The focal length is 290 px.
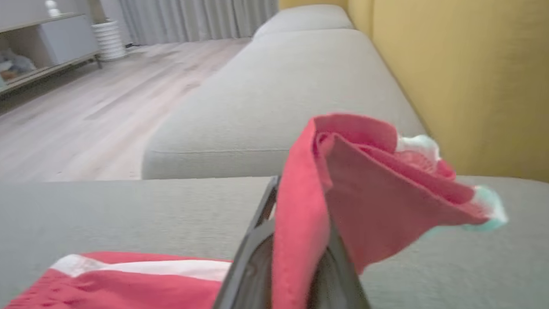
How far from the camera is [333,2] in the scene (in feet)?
7.794

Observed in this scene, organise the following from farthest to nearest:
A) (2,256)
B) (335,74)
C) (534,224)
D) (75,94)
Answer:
(75,94), (335,74), (2,256), (534,224)

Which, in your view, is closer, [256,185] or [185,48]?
[256,185]

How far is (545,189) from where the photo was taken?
0.312 meters

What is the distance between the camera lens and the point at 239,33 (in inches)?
136.55

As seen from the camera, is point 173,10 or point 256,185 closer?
point 256,185

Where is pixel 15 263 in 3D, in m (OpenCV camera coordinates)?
(-0.248, 0.104, 0.274)

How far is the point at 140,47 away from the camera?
3533 millimetres

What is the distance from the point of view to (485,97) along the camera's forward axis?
392 mm

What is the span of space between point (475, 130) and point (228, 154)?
1.327 ft

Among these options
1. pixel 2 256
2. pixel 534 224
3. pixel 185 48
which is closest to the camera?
pixel 534 224

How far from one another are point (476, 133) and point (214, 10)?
3.526 meters

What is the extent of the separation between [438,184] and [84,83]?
2.851 m

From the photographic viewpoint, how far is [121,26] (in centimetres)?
349.0

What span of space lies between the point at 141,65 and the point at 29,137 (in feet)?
4.459

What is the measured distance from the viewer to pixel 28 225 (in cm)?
32.7

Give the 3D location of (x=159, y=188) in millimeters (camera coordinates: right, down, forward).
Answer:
(-144, 43, 367)

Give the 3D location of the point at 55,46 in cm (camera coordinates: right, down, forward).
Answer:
(-172.5, -85.4, 230.6)

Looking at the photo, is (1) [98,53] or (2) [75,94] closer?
(2) [75,94]

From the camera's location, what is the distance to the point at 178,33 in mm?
3567

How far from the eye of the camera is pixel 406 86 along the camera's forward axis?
0.708 m

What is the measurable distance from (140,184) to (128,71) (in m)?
2.591

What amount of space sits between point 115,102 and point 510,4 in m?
2.045
